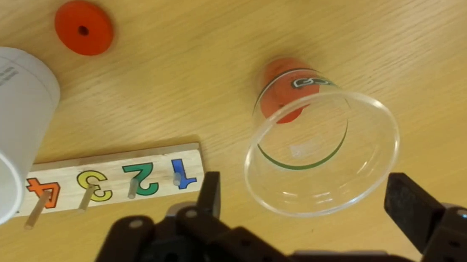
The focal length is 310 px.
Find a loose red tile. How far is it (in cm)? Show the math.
Pixel: (85, 25)
Opposite edges: (70, 49), (97, 5)
Size in the image = sqrt((97 - 70)**2 + (49 - 5)**2) = 52 px
Physical size ~ 3.7 cm
Distance = focal length * physical size / size in the image = 310 * 3.7 / 52 = 22.1 cm
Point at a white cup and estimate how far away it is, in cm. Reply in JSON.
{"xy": [21, 113], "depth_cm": 18.6}
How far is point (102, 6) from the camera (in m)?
0.219
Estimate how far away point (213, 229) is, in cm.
10.4
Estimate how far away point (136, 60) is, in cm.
24.4
